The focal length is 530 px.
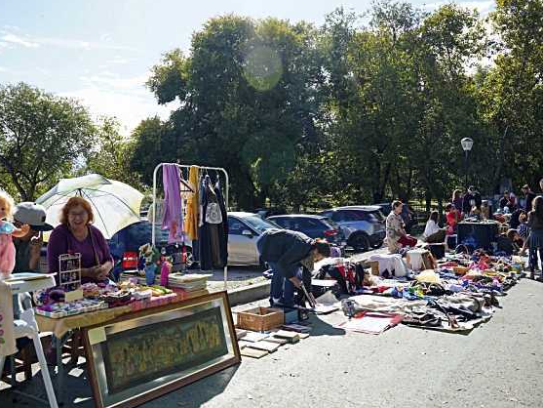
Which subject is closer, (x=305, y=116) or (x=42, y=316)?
(x=42, y=316)

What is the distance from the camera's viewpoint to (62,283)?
5.17 m

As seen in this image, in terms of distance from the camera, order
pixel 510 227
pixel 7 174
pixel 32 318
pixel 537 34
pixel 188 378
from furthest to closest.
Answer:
pixel 7 174 → pixel 537 34 → pixel 510 227 → pixel 188 378 → pixel 32 318

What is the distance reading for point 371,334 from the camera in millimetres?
7699

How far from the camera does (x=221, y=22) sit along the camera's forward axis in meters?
31.2

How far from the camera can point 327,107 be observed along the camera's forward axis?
112ft

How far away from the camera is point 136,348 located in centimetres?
525

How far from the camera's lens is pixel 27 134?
3476 cm

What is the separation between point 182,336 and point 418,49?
31.9m

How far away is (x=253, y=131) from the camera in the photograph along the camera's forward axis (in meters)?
30.0

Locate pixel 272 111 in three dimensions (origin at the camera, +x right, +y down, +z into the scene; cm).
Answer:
(6, -536, 3072)

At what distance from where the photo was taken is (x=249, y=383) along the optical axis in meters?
5.71

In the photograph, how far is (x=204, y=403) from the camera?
5135 mm

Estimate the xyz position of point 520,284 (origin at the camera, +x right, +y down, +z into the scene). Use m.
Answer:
(5.49, 1.78, 11.69)

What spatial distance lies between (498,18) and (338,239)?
2245cm

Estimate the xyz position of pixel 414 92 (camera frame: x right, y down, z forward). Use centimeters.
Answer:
(898, -700, 3311)

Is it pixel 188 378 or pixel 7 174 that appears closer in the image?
pixel 188 378

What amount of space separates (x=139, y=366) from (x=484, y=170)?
3098 cm

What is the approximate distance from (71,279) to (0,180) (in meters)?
40.1

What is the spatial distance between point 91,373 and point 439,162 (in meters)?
30.1

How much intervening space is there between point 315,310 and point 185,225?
2.65 metres

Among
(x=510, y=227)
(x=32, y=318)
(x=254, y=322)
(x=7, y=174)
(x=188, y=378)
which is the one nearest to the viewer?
(x=32, y=318)

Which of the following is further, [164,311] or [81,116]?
[81,116]
